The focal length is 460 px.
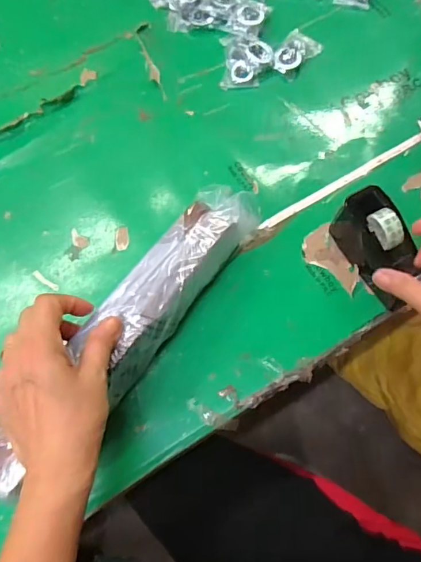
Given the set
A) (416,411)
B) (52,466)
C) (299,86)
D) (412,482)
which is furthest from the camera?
(412,482)

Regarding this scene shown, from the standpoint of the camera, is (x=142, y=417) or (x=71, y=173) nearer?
(x=142, y=417)

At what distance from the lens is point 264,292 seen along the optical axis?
47.6cm

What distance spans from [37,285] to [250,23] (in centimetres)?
41.0

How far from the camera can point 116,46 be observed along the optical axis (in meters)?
0.62

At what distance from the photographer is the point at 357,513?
453mm

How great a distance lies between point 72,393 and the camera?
1.092 ft

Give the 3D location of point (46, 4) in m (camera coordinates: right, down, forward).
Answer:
(-0.213, -0.361, 0.652)

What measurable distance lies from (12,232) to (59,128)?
13.7 centimetres

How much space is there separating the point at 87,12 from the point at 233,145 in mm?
283

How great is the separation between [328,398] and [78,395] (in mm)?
850

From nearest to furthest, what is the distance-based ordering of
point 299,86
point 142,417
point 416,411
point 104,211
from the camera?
point 142,417, point 104,211, point 299,86, point 416,411

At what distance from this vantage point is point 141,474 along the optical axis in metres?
0.42

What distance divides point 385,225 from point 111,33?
44.6 centimetres

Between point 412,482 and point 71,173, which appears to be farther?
point 412,482

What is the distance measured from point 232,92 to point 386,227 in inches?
10.75

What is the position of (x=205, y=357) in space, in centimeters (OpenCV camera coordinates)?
(-0.4, 7.6, 45.9)

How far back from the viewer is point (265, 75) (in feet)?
1.90

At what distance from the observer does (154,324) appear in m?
0.41

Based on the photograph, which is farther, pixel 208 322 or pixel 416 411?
pixel 416 411

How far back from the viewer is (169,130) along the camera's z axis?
0.56 m

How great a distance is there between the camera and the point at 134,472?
1.388ft

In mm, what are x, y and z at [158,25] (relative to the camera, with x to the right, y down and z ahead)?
(-65, -326, 622)
